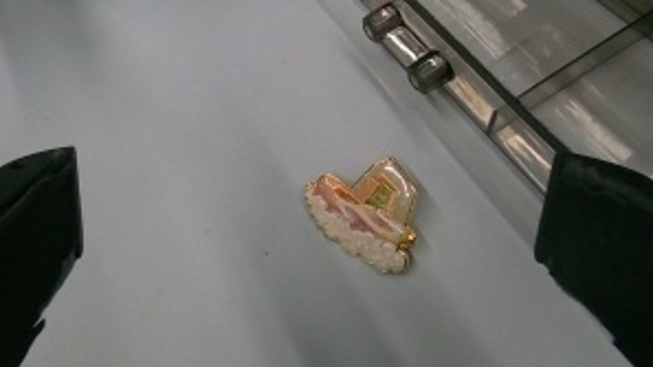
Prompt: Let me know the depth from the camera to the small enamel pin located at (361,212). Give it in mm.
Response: Somewhere near 146 millimetres.

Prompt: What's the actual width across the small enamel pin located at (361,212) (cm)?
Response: About 3 centimetres.

